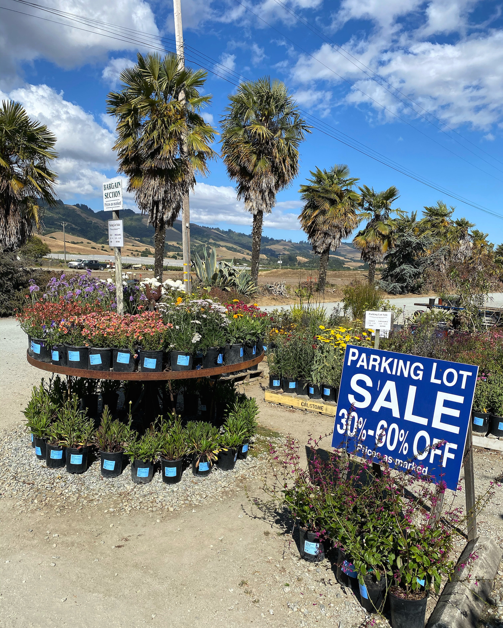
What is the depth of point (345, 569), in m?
2.500
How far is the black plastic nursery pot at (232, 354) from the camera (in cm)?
386.9
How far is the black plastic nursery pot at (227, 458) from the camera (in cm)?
391.2
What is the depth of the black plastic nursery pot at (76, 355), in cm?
338.7
